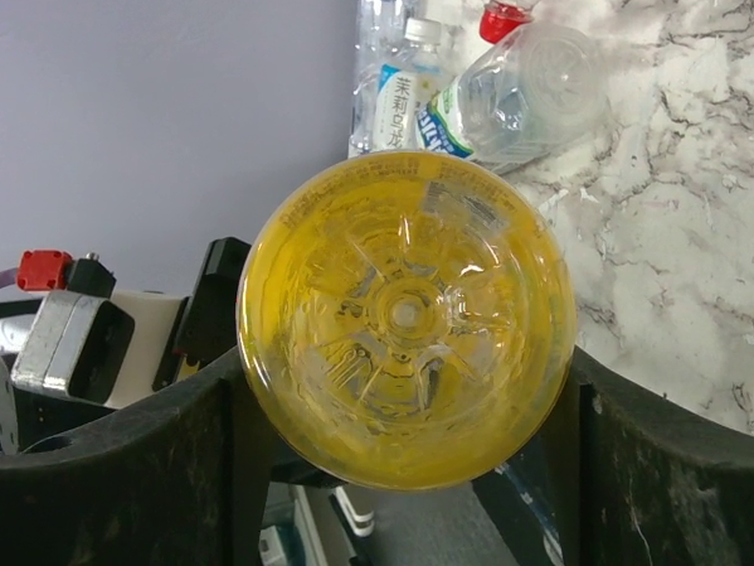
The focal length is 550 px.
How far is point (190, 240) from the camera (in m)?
0.782
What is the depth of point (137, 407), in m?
0.088
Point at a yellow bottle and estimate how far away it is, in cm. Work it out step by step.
Location: (404, 306)
Edges: (366, 157), (447, 484)
Size in pixels = sqrt((447 - 366)^2 + (484 - 157)^2) = 337 px
Physical size ≈ 6.5 cm
Distance = focal length * physical size / size in pixels = 550 * 6.5 / 337 = 10.6 cm
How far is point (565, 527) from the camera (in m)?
0.109
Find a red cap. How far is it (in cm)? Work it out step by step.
Location: (497, 14)
Edges: (479, 31), (516, 7)
Size in pixels = sqrt((516 - 479)^2 + (31 - 7)^2) = 44 px
Physical size ≈ 2.7 cm
Distance = focal length * physical size / size in pixels = 550 * 2.7 / 44 = 33.8 cm
